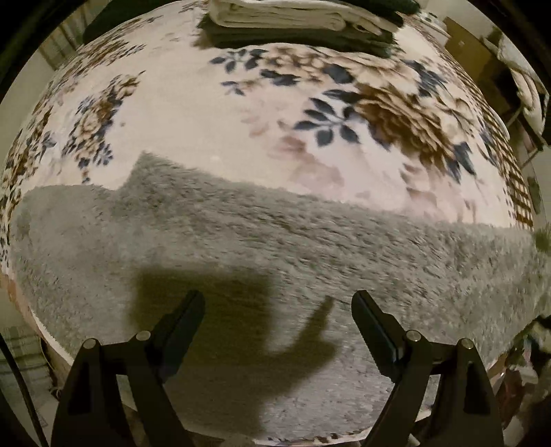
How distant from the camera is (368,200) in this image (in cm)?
17.4

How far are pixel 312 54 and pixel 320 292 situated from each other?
310 millimetres

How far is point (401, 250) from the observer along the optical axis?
16.1 centimetres

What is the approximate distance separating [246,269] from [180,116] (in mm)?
182

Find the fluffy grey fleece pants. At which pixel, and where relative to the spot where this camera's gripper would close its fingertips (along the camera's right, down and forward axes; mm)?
(276, 248), offset (0, -23, 31)

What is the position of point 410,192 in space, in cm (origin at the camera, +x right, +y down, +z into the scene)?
(13.3, -4.0, 17.5)

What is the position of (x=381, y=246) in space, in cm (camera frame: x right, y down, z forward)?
(8.8, 1.1, 16.2)

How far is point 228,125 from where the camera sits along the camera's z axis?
18.8cm

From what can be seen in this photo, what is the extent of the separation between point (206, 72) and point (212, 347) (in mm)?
315

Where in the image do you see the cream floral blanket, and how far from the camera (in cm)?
(193, 113), 19.2 cm

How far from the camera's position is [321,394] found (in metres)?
0.140

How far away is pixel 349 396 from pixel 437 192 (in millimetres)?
223

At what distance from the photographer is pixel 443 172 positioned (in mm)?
180

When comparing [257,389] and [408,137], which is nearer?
[257,389]

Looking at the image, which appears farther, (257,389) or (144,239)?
(144,239)

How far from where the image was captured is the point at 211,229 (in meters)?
0.165

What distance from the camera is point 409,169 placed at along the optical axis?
180 millimetres

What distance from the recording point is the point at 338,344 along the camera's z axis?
14.8 centimetres

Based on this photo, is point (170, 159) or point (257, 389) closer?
point (257, 389)
